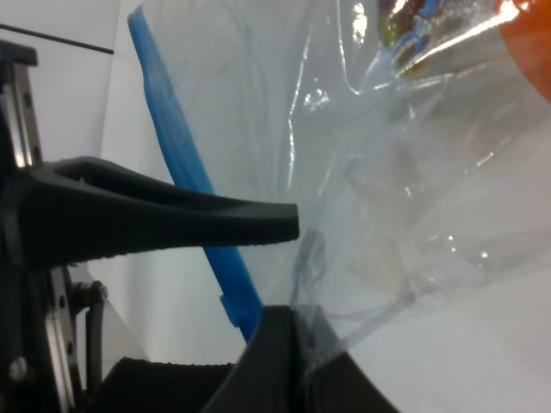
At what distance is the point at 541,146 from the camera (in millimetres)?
223

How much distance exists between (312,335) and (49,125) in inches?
28.64

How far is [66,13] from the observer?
71.6cm

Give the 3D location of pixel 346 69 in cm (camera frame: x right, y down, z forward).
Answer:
(4.5, -8.7, 32.4)

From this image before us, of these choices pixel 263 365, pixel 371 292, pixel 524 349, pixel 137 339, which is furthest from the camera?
pixel 137 339

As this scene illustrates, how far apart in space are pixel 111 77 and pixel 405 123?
1.919 ft

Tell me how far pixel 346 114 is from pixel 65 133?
55.4 centimetres

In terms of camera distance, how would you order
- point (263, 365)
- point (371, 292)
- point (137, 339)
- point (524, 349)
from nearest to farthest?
point (263, 365)
point (524, 349)
point (371, 292)
point (137, 339)

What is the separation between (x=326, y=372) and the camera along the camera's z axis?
3.42 inches

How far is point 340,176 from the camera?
12.42 inches

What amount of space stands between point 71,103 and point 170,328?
0.401 metres

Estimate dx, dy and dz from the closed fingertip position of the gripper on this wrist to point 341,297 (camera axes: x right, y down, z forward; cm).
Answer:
(3.5, 2.1, 18.5)

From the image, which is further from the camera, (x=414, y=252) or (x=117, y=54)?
(x=117, y=54)

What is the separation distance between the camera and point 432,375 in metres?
0.252

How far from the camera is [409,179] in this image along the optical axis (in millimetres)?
277

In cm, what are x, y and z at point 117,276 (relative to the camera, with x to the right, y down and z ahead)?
(-19.8, 8.5, 66.2)

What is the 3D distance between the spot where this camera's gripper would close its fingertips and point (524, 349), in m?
0.139

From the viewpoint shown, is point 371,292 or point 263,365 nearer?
point 263,365

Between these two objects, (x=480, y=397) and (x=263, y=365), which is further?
(x=480, y=397)

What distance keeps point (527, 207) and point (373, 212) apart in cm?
8.6

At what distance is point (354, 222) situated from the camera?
0.993 feet

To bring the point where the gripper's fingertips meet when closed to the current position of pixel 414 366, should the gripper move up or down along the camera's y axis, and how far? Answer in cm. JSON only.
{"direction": "down", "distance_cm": 4.8}

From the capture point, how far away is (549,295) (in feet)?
0.680

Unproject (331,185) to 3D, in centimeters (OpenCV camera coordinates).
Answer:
(3.6, -1.5, 32.0)

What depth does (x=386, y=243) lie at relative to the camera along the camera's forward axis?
0.285 meters

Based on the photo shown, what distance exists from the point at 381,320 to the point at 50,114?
2.023 ft

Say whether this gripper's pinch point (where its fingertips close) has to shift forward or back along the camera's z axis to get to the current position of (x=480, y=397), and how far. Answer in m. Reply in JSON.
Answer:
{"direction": "forward", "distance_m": 0.109}
